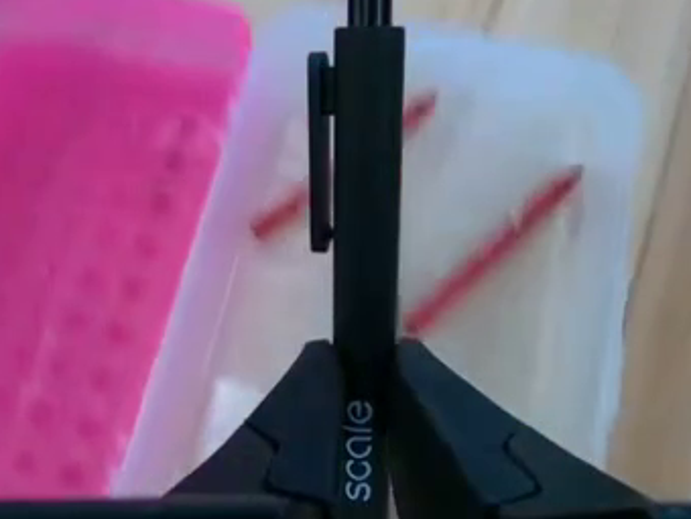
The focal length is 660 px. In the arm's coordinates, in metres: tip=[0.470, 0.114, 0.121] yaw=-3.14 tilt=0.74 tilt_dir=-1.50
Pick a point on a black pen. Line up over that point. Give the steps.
Black pen: pixel (364, 194)
Where the gripper would land: (370, 375)
Offset right in the image ~ -0.001 m
Offset up in the image ~ 0.021 m
Image right, in the arm's axes = (cos(yaw), sin(yaw)) = (cos(-3.14), sin(-3.14)) = (-1.000, -0.002)
Image up, in the arm's axes = (-sin(yaw), cos(yaw)) = (0.002, -1.000)
Move = offset right * image right + offset up * image up = -0.001 * (-1.000, -0.002) + 0.021 * (0.002, -1.000) = (0.001, -0.021) m
Target = tip + move = (0.470, 0.114) + (0.001, -0.021) = (0.471, 0.093) m
Length of the move = sqrt(0.001**2 + (-0.021)**2) = 0.021 m
Lined up already (within 0.02 m)? 0.021 >= 0.02, so no
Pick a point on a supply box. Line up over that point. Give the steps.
Supply box: pixel (509, 174)
Where the gripper would land: (370, 375)
Offset right in the image ~ 0.057 m
Offset up in the image ~ 0.100 m
Image right, in the arm's axes = (cos(yaw), sin(yaw)) = (cos(-3.14), sin(-3.14)) = (-1.000, -0.002)
Image up, in the arm's axes = (-sin(yaw), cos(yaw)) = (0.002, -1.000)
Move = offset right * image right + offset up * image up = 0.057 * (-1.000, -0.002) + 0.100 * (0.002, -1.000) = (-0.057, -0.100) m
Target = tip + move = (0.470, 0.114) + (-0.057, -0.100) = (0.413, 0.014) m
Length of the move = sqrt((-0.057)**2 + (-0.100)**2) = 0.115 m
Lined up already (within 0.02 m)? 0.115 >= 0.02, so no
